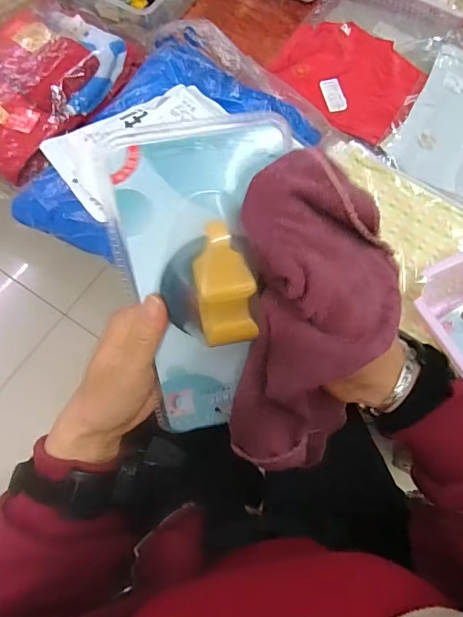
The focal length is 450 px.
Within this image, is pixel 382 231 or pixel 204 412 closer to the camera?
pixel 204 412

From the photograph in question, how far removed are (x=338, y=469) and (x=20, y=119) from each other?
682mm

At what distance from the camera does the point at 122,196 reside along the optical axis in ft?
0.816

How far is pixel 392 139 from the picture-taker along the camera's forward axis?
2.544ft

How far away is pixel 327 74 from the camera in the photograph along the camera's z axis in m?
0.832

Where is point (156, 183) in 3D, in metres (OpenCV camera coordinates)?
(-0.041, -0.069, 0.248)

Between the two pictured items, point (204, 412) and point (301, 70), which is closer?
point (204, 412)

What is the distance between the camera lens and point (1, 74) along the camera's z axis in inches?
27.97

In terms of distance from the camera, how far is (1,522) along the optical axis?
0.331 metres

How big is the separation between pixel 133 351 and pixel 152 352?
1.2 centimetres

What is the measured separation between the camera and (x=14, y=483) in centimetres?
33.4

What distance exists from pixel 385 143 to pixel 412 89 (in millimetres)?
133

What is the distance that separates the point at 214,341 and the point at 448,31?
921 millimetres

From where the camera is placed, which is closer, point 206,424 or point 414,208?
point 206,424

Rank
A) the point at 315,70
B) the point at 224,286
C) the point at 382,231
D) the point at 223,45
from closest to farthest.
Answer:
the point at 224,286 → the point at 382,231 → the point at 223,45 → the point at 315,70

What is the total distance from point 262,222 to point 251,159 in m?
0.037

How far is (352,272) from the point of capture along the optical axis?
0.278 m

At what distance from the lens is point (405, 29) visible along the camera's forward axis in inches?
34.40

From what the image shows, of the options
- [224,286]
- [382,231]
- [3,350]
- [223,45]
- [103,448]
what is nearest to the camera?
[224,286]

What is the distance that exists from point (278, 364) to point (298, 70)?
29.74 inches

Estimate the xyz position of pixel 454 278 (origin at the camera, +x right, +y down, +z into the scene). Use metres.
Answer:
(0.314, -0.042, 0.620)

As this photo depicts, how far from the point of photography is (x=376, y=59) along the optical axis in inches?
32.03

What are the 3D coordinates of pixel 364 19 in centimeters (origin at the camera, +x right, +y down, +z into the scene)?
(27.2, -59.0, 88.9)
